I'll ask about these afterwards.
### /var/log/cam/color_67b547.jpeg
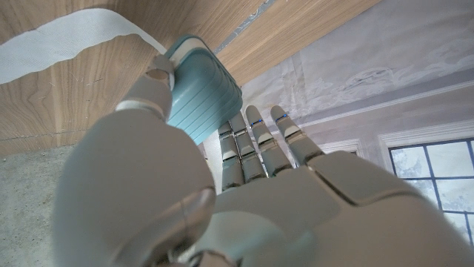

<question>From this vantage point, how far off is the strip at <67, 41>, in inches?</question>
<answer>8.8 in</answer>
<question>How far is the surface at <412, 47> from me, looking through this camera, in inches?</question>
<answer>13.6 in</answer>
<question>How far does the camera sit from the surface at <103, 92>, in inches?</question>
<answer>15.1 in</answer>
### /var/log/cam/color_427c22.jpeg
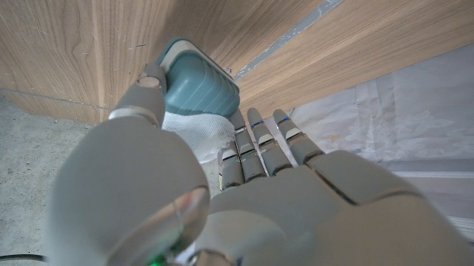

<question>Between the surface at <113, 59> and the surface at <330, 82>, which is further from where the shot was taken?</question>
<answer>The surface at <330, 82></answer>
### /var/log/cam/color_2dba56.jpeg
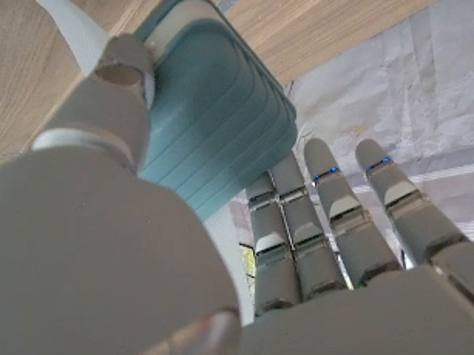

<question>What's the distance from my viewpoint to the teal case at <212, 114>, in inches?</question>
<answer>4.9 in</answer>
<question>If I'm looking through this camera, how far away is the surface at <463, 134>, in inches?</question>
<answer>16.2 in</answer>
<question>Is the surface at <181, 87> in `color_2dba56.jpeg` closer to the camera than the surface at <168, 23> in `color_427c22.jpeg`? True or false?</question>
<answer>True</answer>
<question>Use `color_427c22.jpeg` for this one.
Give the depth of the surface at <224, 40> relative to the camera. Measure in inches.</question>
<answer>11.0 in</answer>
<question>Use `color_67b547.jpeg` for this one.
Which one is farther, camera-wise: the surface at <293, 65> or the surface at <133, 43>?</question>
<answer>The surface at <293, 65></answer>
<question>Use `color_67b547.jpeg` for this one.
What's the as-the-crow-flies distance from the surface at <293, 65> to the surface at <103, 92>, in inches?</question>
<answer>20.3 in</answer>
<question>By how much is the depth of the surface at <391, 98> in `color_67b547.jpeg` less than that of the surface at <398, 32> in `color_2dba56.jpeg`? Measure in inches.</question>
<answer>4.0 in</answer>
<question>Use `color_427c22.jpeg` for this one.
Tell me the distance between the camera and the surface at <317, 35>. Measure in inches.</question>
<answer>10.6 in</answer>
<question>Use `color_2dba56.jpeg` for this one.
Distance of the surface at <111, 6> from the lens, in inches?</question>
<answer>12.6 in</answer>
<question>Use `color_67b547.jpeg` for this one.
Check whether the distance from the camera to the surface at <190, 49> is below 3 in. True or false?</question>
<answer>False</answer>
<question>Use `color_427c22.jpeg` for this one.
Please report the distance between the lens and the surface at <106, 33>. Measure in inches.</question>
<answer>10.5 in</answer>
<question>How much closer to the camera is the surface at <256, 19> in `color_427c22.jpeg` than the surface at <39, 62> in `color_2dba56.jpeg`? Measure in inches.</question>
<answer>5.7 in</answer>
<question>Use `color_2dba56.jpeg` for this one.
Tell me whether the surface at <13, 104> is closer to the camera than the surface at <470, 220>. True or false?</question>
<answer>False</answer>
